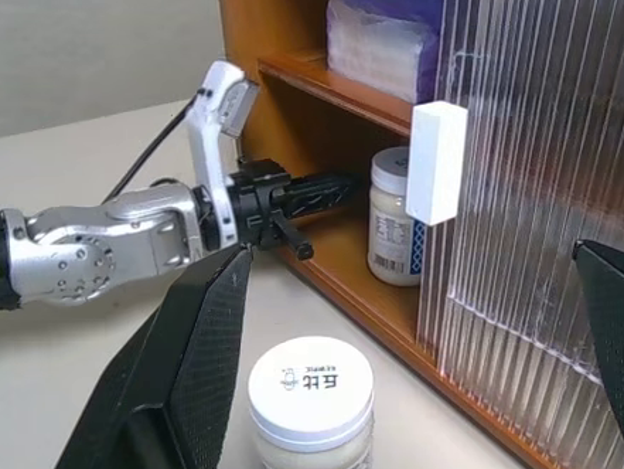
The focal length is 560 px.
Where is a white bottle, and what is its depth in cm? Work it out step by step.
Pixel: (312, 384)
Opposite edges: (256, 429), (371, 415)
Span in pixels = sqrt((371 - 256)**2 + (429 - 415)**2) = 116 px
True span ~ 4.2 cm
Distance = focal length * true span / span in pixels = 560 * 4.2 / 116 = 20.3 cm
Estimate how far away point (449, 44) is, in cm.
22.5
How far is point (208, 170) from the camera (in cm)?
33.7
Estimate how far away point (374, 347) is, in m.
0.343
